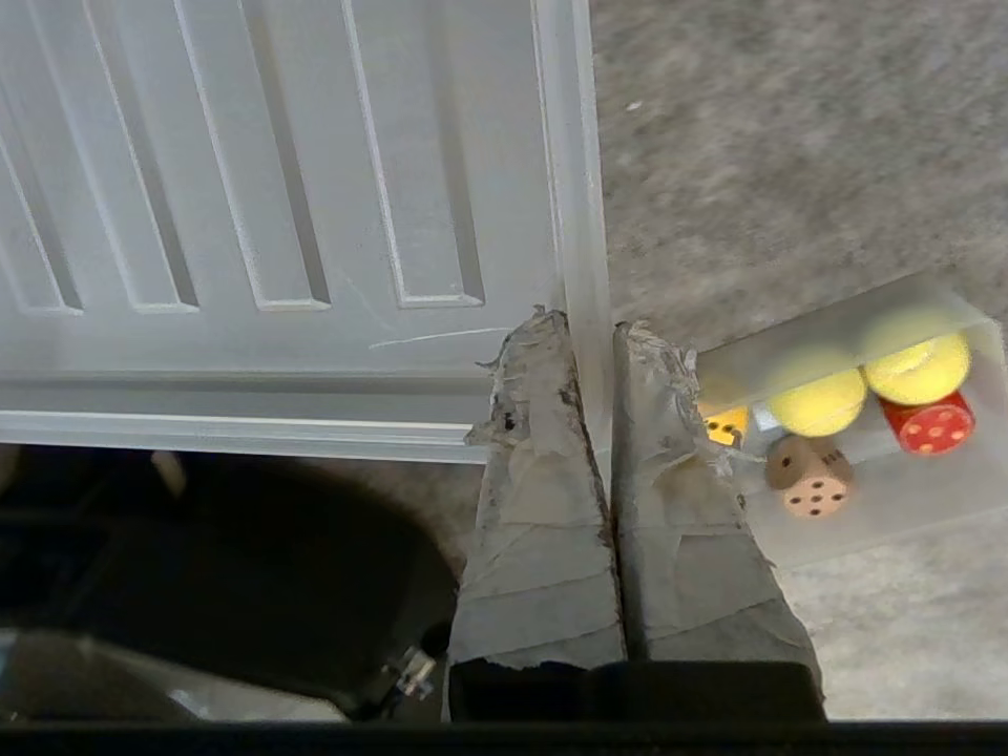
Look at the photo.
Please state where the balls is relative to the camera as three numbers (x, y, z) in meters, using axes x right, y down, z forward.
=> (0.193, 0.011, 0.459)
